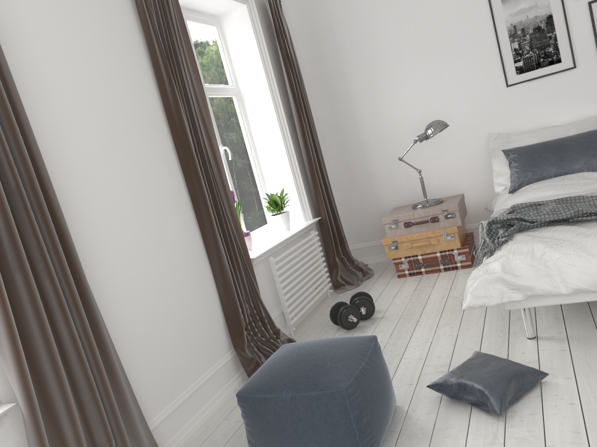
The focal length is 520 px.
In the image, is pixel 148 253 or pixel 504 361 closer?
pixel 504 361

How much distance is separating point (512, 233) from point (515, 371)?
90 cm

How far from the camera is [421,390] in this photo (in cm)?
254

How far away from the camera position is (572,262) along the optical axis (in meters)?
2.49

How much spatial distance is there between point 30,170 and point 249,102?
2.81 meters

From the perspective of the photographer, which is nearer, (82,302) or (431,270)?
(82,302)

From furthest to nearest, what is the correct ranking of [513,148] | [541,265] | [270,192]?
[270,192]
[513,148]
[541,265]

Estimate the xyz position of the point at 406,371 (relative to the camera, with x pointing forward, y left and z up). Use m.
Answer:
(2.78, -0.58, -0.80)

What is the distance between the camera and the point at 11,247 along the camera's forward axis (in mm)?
1867

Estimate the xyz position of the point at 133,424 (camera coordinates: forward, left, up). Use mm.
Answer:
(2242, 714, -874)

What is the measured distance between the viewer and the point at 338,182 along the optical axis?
17.4 ft

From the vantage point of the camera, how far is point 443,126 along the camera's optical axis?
4249 mm

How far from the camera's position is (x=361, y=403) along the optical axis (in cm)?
203

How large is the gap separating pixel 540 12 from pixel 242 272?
10.8 feet

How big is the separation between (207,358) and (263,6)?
3.19 m

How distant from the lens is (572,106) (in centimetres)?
436

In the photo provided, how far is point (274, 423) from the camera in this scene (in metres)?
2.07

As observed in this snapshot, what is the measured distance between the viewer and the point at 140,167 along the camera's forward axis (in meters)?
2.78

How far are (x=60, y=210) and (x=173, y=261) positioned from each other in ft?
2.82

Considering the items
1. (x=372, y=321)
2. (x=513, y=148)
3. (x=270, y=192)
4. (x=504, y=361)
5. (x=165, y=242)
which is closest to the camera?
(x=504, y=361)

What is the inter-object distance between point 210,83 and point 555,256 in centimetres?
294

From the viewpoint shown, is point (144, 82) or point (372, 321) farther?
point (372, 321)

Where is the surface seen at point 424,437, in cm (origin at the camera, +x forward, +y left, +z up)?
(216, -52, -89)
